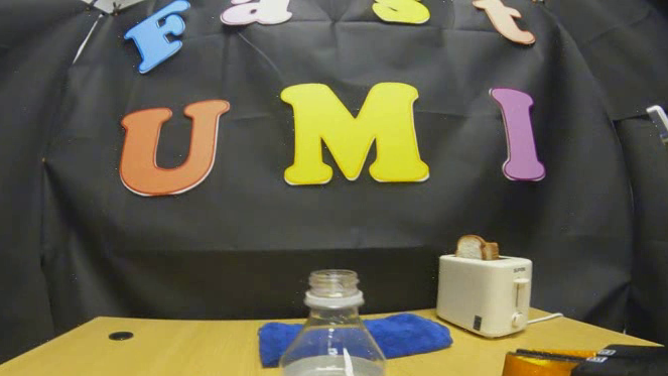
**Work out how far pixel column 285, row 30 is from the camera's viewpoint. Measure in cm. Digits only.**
78.6

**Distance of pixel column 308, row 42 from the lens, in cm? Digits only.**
77.8

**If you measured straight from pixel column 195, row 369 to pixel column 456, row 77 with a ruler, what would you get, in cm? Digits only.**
94.2

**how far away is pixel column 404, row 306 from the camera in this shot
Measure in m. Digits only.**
0.678

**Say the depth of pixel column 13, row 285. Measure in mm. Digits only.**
421

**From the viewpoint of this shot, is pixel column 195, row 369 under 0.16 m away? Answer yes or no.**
No

